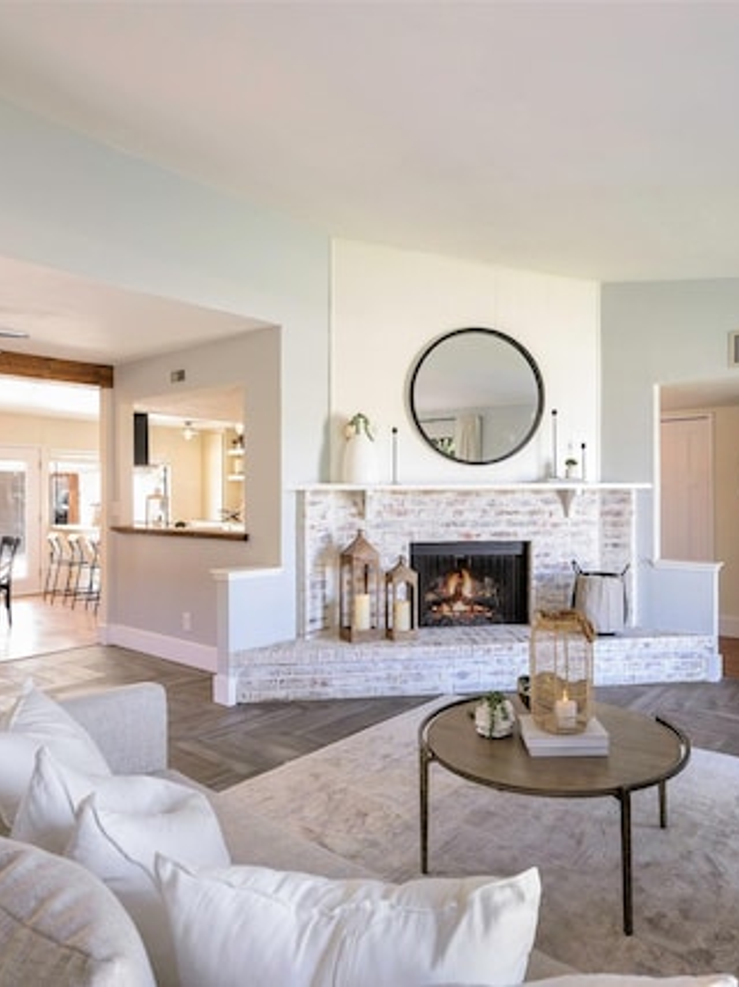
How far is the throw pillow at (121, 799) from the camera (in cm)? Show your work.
Edges: (19, 803), (229, 855)
Actual size ~ 34.9 cm
Apparent size = sqrt((229 - 19)**2 + (855 - 803)**2) = 216 px
Focal length ~ 640 px
Distance from the camera = focal length * actual size / apparent size = 640 * 34.9 / 216 = 103.4 cm
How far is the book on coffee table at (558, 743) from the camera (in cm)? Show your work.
Edges: (520, 735), (609, 735)
Actual size ~ 28.2 cm
Apparent size = 609 - 520 = 89 px
Distance from the camera = focal length * actual size / apparent size = 640 * 28.2 / 89 = 202.8 cm
